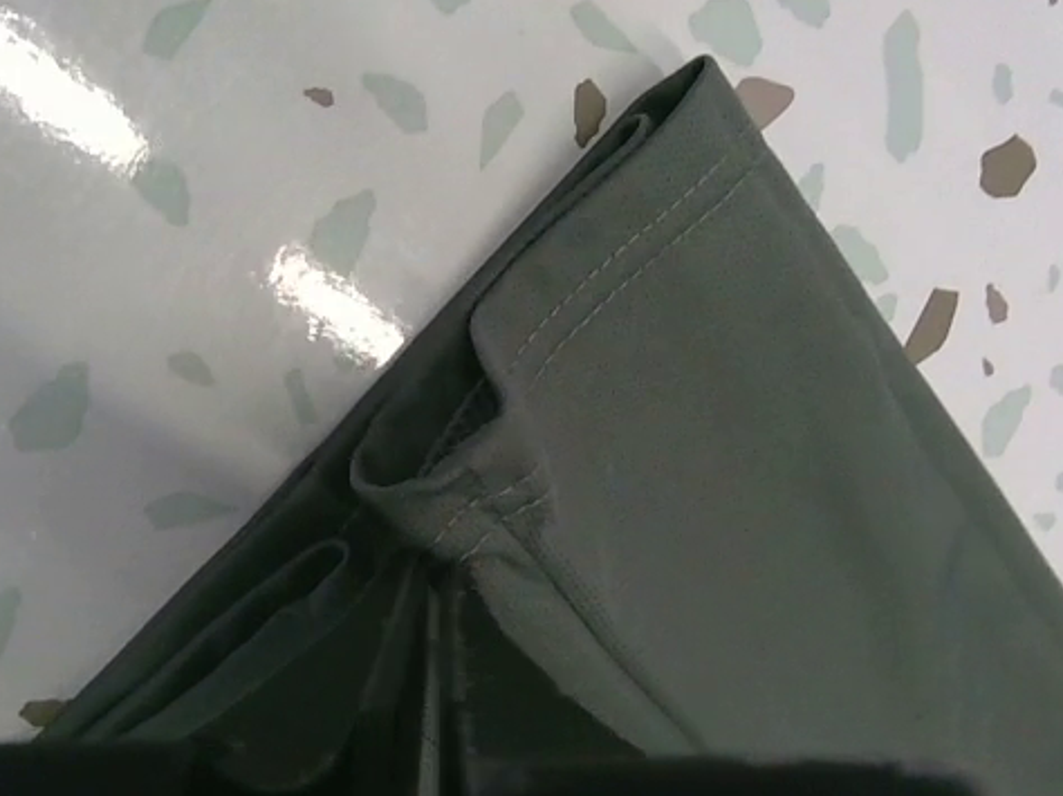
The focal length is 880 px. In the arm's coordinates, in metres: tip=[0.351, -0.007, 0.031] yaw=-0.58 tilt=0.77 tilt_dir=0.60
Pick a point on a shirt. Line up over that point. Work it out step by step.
Shirt: at (736, 402)
Spot straight below the gripper: (402, 547)
Gap right in the image: about 0.076 m
Gap up in the image: about 0.025 m
Image right, in the arm's axes = (cos(yaw), sin(yaw)) = (cos(-0.58), sin(-0.58)) = (0.836, -0.548)
Image up, in the arm's axes = (-sin(yaw), cos(yaw)) = (0.548, 0.836)
Move = gap right * image right + gap up * image up = 0.076 * (0.836, -0.548) + 0.025 * (0.548, 0.836) = (0.077, -0.021) m
New position = tip + move = (0.351, -0.007) + (0.077, -0.021) = (0.428, -0.028) m
Distance to move = sqrt(0.077^2 + (-0.021)^2) = 0.080 m
Lined up to begin with (within 0.02 m)? 0.080 >= 0.02, so no
